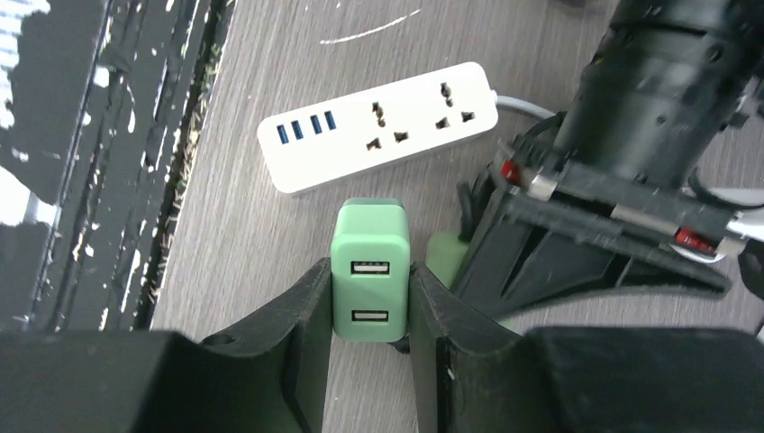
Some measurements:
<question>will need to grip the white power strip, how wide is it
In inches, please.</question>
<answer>1.9 inches</answer>
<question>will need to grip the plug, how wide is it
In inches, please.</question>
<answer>1.0 inches</answer>
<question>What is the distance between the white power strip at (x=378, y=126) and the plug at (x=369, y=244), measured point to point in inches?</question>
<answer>5.8 inches</answer>
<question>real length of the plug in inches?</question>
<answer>2.0 inches</answer>
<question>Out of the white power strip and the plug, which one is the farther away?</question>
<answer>the white power strip</answer>
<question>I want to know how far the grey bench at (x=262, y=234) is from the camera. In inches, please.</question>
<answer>10.6 inches</answer>
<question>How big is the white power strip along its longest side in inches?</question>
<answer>6.3 inches</answer>
